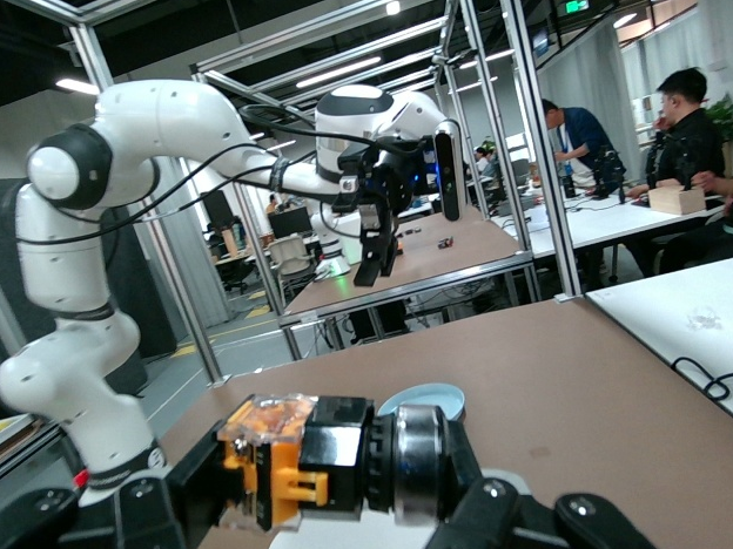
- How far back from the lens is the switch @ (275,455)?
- Roughly 12.6cm.
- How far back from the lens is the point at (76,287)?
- Roughly 72.7cm.
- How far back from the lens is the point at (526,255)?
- Roughly 190.1cm.
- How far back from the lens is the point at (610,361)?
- Roughly 92.3cm.
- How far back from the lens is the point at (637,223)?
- Roughly 191.0cm.
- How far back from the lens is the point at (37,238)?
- Roughly 67.8cm.
